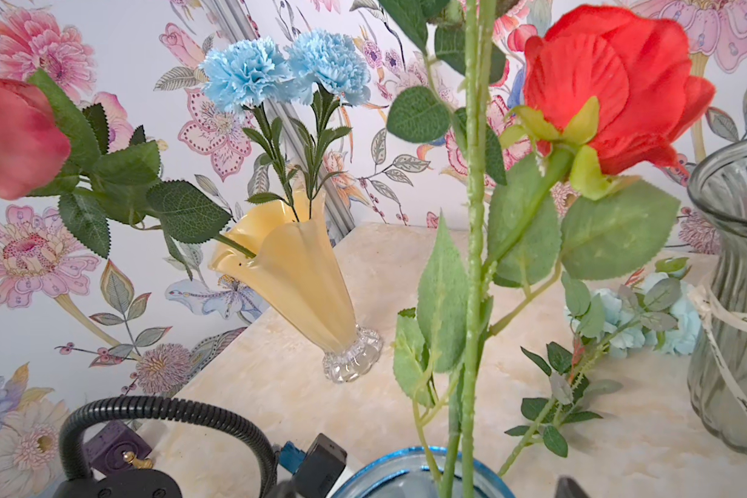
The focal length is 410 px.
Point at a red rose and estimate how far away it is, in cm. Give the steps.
Pixel: (611, 86)
Edges: (523, 90), (715, 90)
Span in pixels = 715 − 523 = 192 px
True span ≈ 7.6 cm
Distance = focal length × true span ÷ span in pixels = 410 × 7.6 ÷ 192 = 16.2 cm
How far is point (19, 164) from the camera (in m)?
0.202
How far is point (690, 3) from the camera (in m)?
0.366
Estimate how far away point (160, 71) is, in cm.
69.7
